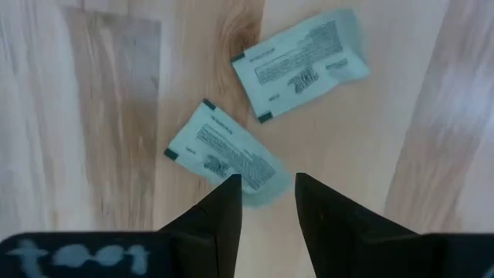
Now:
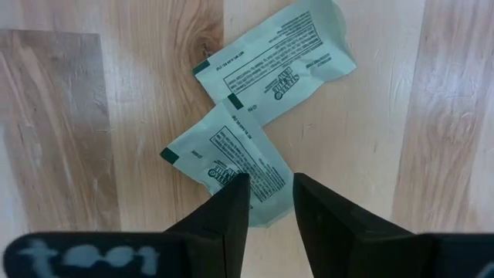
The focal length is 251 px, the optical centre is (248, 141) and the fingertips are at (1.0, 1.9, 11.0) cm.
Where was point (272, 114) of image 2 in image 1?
[291, 104]
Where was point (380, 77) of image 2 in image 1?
[390, 84]
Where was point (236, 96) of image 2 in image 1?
[263, 85]
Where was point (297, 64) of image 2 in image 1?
[318, 64]
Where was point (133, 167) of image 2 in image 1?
[171, 133]
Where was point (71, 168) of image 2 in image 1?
[124, 126]
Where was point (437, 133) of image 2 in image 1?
[437, 142]
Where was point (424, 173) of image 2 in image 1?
[419, 177]
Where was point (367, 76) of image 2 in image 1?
[378, 81]
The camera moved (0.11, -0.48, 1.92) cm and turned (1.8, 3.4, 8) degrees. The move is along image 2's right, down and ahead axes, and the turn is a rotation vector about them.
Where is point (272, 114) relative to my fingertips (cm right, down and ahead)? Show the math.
Match in image 1: (291, 104)
Lens distortion: small
Without the rotation = (291, 104) rotated by (-1.8, -3.4, -8) degrees = (271, 108)
Parallax in y = 108 - 114 = -6 px, too small to triangulate
Estimated depth ≈ 9.8 cm
Right of the camera = (x - centre x) × depth / focal length = (272 - 248) × 9.8 / 251 = 0.9 cm
Down from the camera = (y - centre y) × depth / focal length = (114 - 141) × 9.8 / 251 = -1.1 cm
Offset = (right, down, depth) - fingertips = (0.9, -1.1, 9.8) - (1.0, 1.9, 11.0) = (-0.1, -3.0, -1.2) cm
Between the fingers? no
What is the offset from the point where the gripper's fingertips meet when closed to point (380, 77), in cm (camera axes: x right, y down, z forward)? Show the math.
Match in image 1: (390, 84)
Lens distortion: small
Without the rotation = (390, 84) rotated by (-1.8, -3.4, -8) degrees = (362, 76)
Parallax in x = 362 - 380 = -18 px
Pixels from centre = 362 - 248 = 114 px
Depth = (focal length × move right - pixels from centre × move ahead) / parallax = (251 × 0.11 - 114 × 1.92) / (-18) = (27.61 - 218.88) / (-18) = -191.27 / (-18) = 10.6 cm
Right of the camera = (x - centre x) × depth / focal length = (380 - 248) × 10.6 / 251 = 5.6 cm
Down from the camera = (y - centre y) × depth / focal length = (77 - 141) × 10.6 / 251 = -2.7 cm
Offset = (right, down, depth) - fingertips = (5.6, -2.7, 10.6) - (1.0, 1.9, 11.0) = (4.6, -4.6, -0.4) cm
Between the fingers? no
